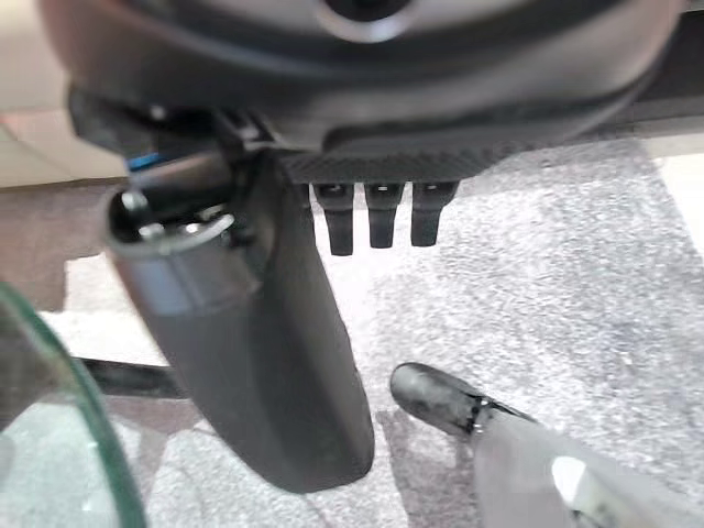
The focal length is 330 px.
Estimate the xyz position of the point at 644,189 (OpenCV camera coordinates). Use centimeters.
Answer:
(41.2, -11.6, 46.2)

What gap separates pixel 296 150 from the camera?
2.43 inches

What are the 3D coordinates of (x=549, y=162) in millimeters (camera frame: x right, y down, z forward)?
(305, -169, 507)

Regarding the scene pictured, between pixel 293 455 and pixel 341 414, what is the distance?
15 millimetres

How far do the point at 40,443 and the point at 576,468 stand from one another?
0.233 m

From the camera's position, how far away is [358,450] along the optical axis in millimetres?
92

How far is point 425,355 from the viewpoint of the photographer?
0.448 meters

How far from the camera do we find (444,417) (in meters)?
0.393

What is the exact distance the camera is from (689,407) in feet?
1.224

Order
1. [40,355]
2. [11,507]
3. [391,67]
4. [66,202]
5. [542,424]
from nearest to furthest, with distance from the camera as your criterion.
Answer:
[391,67]
[11,507]
[40,355]
[542,424]
[66,202]

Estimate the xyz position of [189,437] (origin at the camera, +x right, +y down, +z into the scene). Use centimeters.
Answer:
(-22.2, 22.9, 46.5)

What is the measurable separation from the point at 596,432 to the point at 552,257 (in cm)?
21.9

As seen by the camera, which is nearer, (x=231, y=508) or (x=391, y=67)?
(x=391, y=67)

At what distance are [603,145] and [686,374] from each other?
33.2cm

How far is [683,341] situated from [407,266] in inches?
13.52

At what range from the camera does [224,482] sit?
438 millimetres

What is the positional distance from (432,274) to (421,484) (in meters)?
0.268

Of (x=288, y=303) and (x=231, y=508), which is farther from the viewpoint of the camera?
(x=231, y=508)

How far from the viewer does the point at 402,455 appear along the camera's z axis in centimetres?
41.5

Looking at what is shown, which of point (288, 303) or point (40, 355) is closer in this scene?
point (288, 303)

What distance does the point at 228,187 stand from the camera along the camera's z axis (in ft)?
0.186

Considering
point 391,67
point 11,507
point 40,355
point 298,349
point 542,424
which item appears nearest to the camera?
point 391,67

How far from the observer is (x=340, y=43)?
0.140ft
